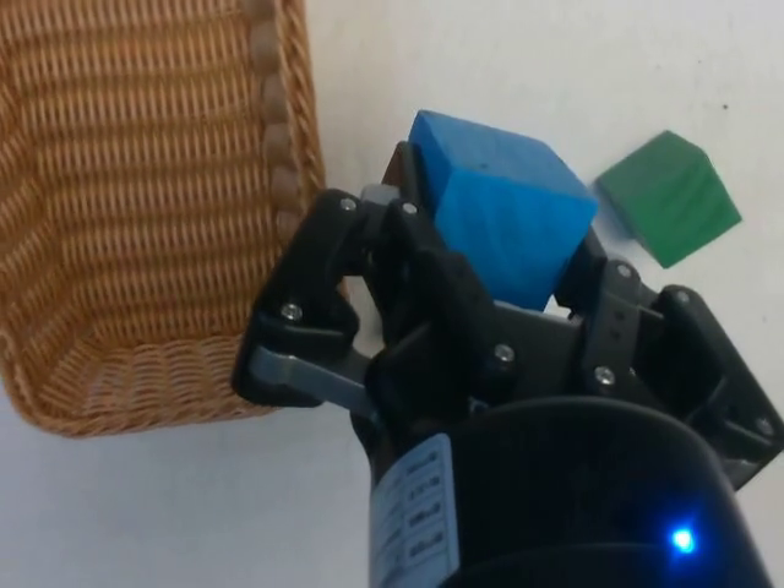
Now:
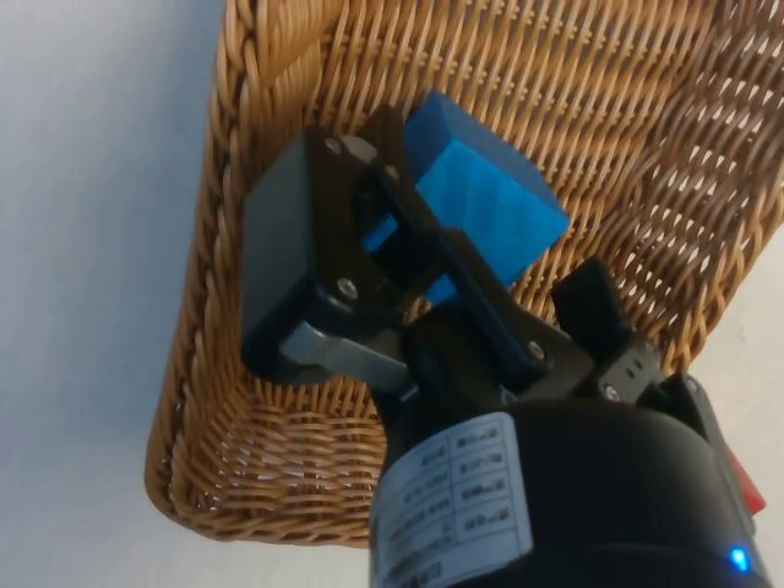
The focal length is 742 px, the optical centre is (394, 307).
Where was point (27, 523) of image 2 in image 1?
[20, 494]
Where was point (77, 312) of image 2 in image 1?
out of view
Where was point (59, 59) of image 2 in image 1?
out of view
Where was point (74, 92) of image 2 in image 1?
out of view
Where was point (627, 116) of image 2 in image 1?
[227, 56]
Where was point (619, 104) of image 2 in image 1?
[215, 50]
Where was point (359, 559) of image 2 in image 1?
[268, 463]
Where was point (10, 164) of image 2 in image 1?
out of view
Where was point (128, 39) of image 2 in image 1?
out of view
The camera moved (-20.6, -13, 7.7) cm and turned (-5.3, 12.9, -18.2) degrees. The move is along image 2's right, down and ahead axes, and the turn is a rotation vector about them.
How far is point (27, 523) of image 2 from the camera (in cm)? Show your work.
Same point in image 1: (20, 494)
Lens distortion: small
Without the rotation = (20, 494) rotated by (5.3, -12.9, 18.2) degrees = (-249, 275)
Disparity in x = -249 - 27 = -276 px
Pixels from centre = -249 - 394 = -643 px
Depth = (focal length * move right - pixels from centre * move ahead) / disparity = (742 * (-20.6) - (-643) * 7.7) / (-276) = (-15285.2 - (-4951.1)) / (-276) = -10334.1 / (-276) = 37.4 cm
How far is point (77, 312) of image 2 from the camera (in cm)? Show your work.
Same point in image 1: out of view, so can't triangulate
Estimated depth ~ 31.6 cm
